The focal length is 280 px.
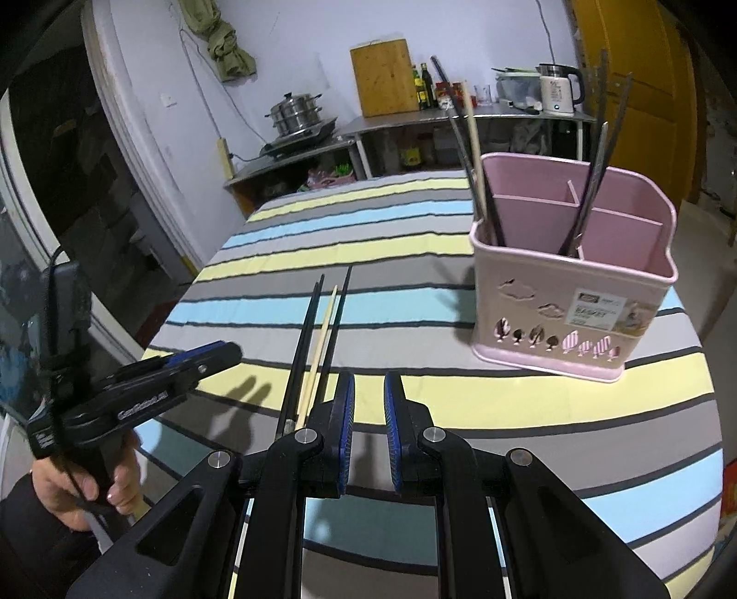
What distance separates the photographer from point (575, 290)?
0.14 metres

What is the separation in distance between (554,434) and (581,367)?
5.9cm

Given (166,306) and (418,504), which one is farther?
(166,306)

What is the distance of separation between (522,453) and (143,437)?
0.40m

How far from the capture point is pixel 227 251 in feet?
1.72

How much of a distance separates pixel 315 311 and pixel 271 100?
168.0 cm

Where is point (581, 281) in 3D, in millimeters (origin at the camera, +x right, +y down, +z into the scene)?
(125, -16, 130)

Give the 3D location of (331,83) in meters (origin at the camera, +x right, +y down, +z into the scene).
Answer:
(-0.192, -1.270, 1.218)

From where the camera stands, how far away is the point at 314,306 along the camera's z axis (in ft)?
1.07

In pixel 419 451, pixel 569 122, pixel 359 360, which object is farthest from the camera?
pixel 569 122

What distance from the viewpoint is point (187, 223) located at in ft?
3.73

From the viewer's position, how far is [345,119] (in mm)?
1375

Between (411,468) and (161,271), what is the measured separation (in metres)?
3.22

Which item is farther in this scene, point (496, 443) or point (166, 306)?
point (166, 306)

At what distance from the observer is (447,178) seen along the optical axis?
49.3 centimetres

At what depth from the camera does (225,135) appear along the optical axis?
3.956 ft

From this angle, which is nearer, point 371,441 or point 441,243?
point 371,441

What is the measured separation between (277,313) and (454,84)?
1.50 metres

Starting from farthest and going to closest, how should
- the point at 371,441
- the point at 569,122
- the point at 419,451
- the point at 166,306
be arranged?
the point at 166,306 > the point at 569,122 > the point at 371,441 > the point at 419,451

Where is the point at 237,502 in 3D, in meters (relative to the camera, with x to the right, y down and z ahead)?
(-0.036, 0.055, 0.060)

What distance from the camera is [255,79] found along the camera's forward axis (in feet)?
3.94

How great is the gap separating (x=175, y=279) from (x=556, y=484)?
2514mm

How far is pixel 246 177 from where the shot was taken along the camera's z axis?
123.3 centimetres
